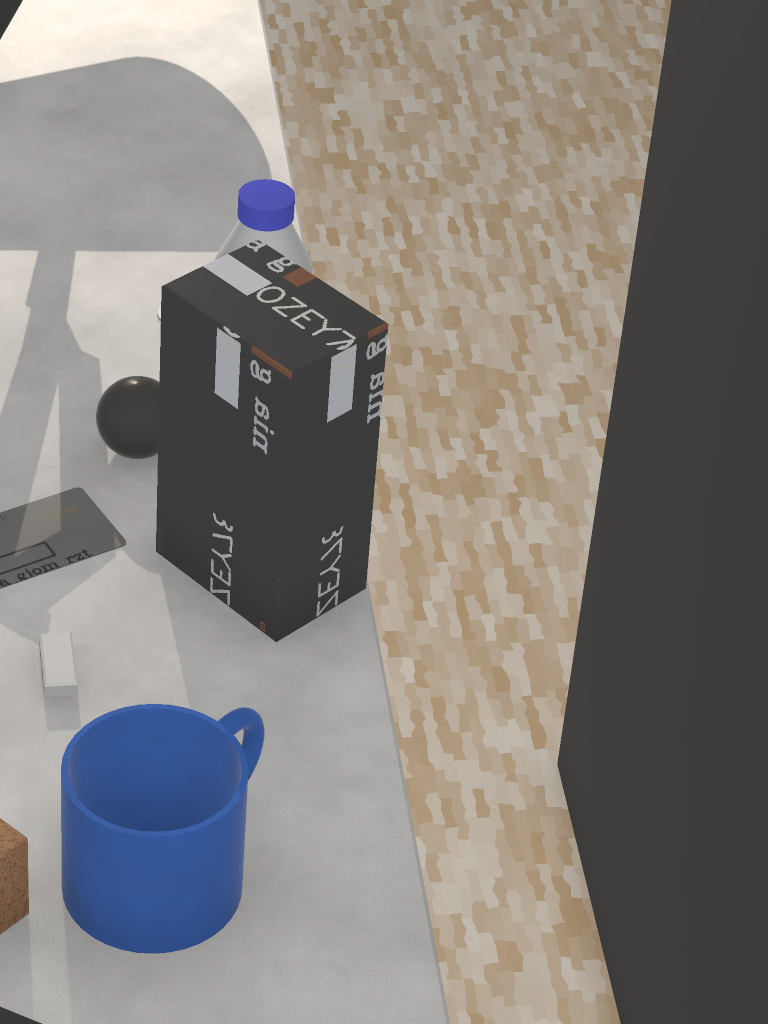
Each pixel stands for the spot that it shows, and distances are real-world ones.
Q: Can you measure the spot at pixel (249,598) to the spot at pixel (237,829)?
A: ~0.21 m
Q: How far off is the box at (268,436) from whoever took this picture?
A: ~1.37 m
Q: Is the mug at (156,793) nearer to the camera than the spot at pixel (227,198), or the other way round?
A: the mug at (156,793)
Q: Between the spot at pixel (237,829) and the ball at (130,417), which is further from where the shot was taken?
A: the ball at (130,417)
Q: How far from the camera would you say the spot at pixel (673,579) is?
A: ~2.25 m
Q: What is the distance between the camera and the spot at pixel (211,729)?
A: ~1.29 m
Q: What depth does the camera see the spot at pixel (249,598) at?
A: ~1.45 m
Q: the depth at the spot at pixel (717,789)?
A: ~2.13 m
